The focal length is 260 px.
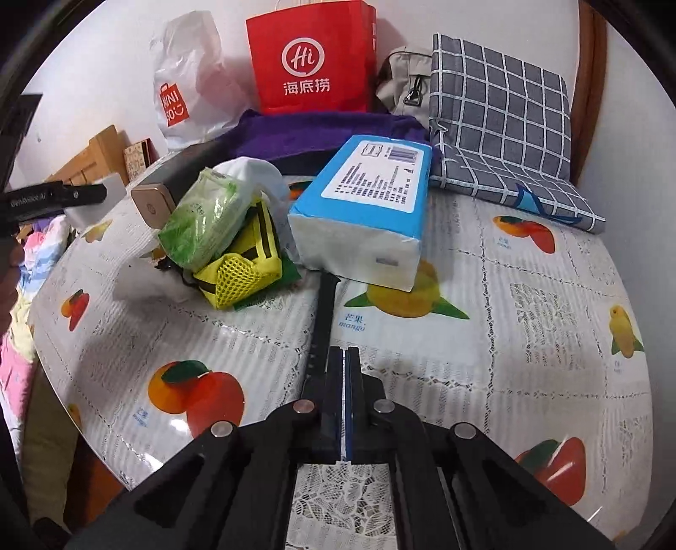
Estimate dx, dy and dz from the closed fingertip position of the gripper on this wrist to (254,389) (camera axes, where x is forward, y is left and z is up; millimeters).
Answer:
(18, 58, -27)

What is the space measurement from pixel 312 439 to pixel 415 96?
0.498 metres

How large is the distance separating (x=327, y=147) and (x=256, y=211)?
0.755 ft

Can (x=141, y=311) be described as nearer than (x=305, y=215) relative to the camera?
No

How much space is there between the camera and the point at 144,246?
247 millimetres

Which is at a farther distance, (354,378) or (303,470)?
(303,470)

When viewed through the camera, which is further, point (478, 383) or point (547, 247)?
point (547, 247)

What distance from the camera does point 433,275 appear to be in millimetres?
198

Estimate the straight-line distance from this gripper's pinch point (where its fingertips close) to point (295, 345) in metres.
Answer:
0.049

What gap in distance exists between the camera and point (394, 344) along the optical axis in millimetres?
162

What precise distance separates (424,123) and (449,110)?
0.248 feet

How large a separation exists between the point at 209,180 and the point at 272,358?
14.7cm

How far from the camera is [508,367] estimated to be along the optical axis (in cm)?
14.5

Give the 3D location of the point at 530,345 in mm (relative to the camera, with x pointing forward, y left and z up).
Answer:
(153, -138, -42)

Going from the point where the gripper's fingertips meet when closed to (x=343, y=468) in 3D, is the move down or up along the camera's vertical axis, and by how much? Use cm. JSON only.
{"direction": "down", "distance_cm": 6.3}

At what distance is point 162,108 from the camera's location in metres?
0.370

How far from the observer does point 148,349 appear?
163mm

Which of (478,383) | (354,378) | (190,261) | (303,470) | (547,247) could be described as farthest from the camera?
(547,247)

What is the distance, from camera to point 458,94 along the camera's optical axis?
0.932 ft

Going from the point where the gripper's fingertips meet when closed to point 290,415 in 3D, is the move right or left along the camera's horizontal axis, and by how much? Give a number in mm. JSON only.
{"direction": "left", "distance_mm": 18}

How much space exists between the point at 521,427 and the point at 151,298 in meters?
0.312

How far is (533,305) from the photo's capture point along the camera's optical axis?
0.174 meters

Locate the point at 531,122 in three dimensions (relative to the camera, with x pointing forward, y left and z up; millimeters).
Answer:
(278, -310, 273)

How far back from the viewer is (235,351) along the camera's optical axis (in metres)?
0.164

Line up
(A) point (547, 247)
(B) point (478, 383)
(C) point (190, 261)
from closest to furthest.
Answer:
(B) point (478, 383)
(C) point (190, 261)
(A) point (547, 247)

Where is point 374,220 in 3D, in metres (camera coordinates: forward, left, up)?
(0.155, -0.019, 0.041)

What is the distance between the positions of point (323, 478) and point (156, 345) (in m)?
0.159
